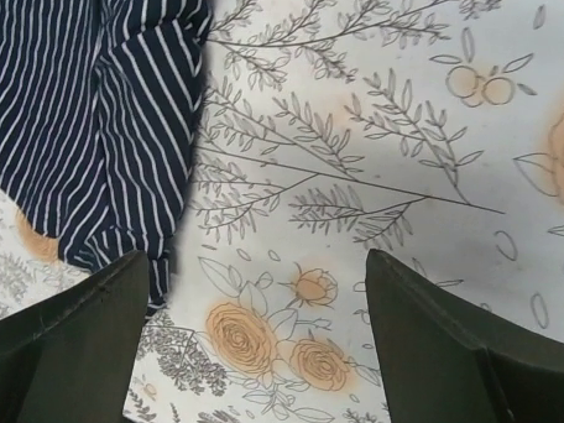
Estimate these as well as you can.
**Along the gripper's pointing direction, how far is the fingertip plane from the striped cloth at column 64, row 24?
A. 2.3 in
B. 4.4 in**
B

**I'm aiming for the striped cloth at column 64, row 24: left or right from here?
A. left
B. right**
A

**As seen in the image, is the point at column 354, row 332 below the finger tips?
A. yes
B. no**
A

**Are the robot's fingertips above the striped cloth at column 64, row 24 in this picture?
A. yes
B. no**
B

